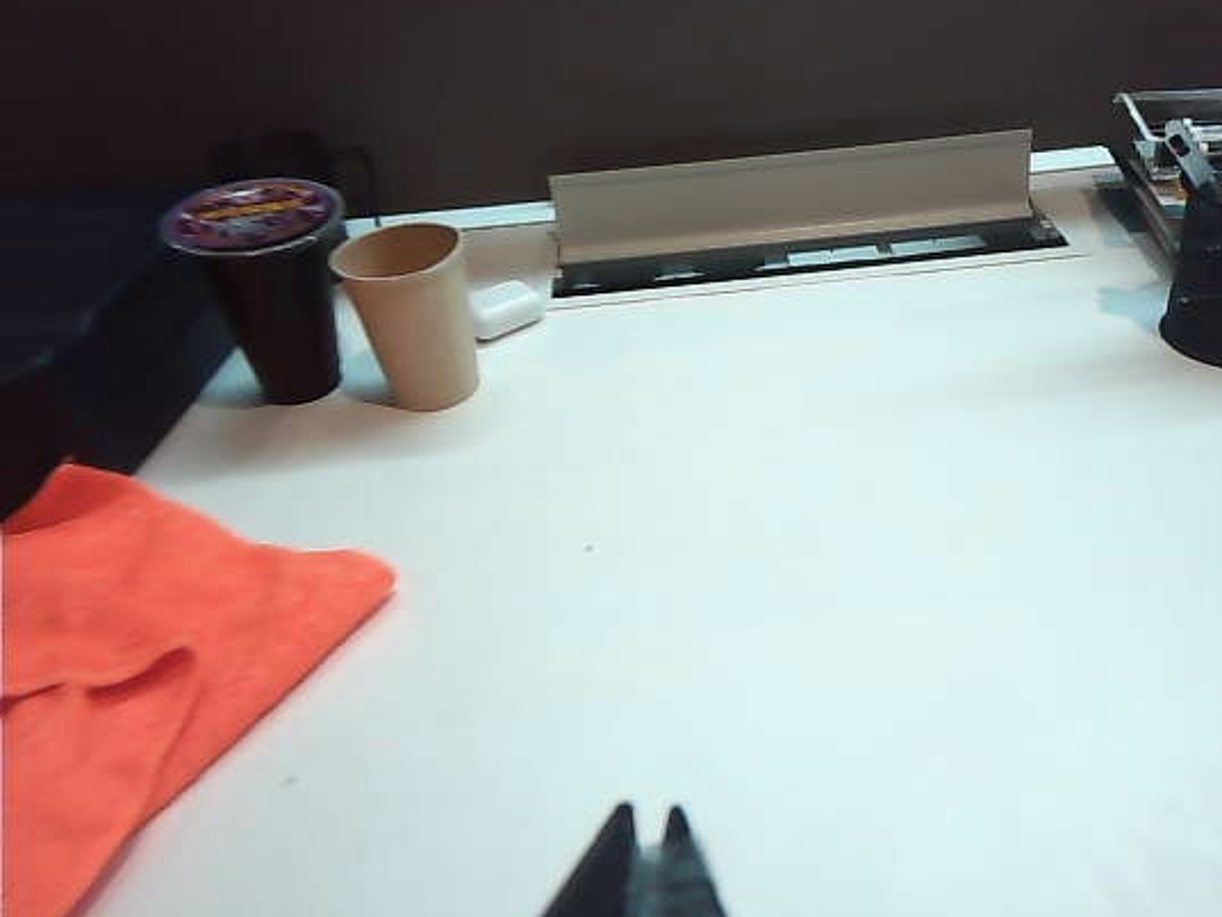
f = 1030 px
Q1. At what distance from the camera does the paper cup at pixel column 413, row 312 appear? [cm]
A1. approx. 57.5 cm

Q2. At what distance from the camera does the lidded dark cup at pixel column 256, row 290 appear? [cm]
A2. approx. 57.3 cm

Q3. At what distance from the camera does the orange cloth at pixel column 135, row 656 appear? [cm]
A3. approx. 44.6 cm

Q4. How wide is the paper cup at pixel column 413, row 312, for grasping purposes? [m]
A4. approx. 0.061 m

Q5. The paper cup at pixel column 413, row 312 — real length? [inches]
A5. approx. 4.4 in

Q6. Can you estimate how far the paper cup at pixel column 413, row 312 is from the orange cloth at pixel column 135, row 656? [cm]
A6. approx. 22.2 cm

